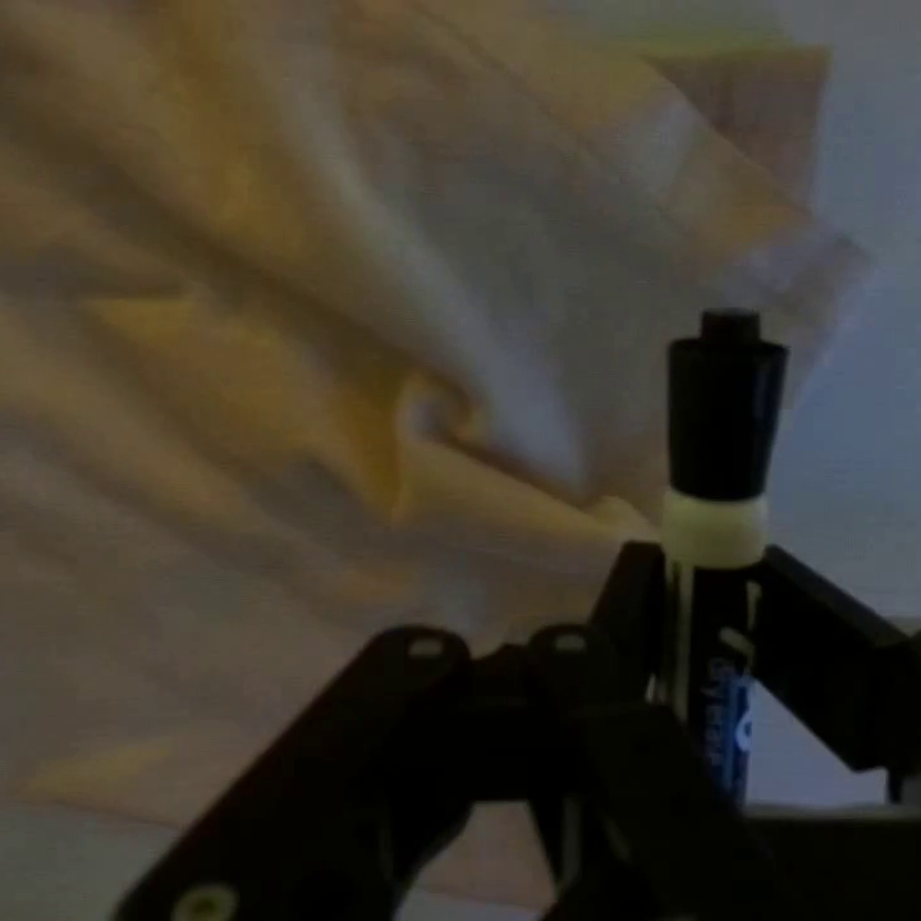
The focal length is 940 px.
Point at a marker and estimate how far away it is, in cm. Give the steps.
Pixel: (727, 421)
Edges: (663, 549), (761, 558)
Size in pixels = √((761 − 663)² + (558 − 549)²) = 98 px
True size ≈ 1.6 cm
Depth = focal length × true size / size in pixels = 940 × 1.6 / 98 = 15.3 cm
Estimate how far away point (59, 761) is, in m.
0.273
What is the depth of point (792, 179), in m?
0.209
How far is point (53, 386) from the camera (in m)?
0.234
